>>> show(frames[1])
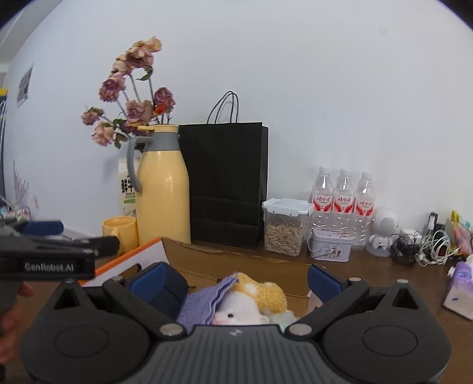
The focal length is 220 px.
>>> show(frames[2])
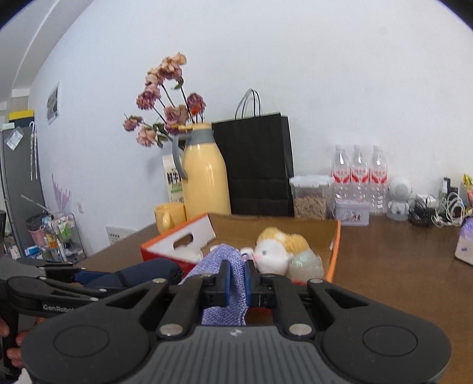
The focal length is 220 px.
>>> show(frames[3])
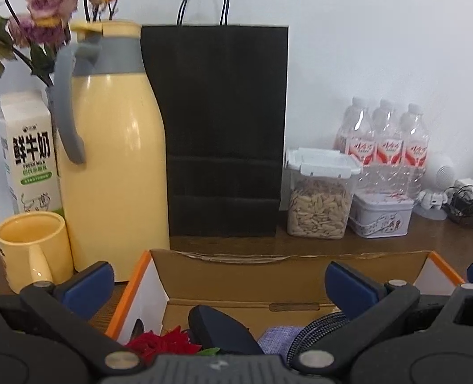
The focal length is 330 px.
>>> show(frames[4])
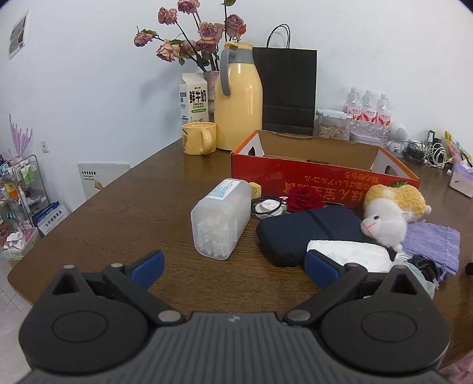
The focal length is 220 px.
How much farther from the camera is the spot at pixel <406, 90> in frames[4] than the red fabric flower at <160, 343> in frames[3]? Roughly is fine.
16in
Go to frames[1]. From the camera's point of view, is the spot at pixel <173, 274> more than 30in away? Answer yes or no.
no
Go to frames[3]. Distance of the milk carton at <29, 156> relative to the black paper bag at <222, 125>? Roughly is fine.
11in
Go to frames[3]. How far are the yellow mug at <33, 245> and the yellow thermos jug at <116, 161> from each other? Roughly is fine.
5in
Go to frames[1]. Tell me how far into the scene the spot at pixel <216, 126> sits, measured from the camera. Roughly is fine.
22in
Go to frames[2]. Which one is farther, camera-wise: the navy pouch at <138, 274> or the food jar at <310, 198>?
the food jar
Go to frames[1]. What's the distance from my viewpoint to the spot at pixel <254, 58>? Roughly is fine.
22in
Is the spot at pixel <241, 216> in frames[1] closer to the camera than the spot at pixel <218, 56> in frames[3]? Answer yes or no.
no
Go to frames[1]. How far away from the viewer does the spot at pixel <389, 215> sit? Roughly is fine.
20in
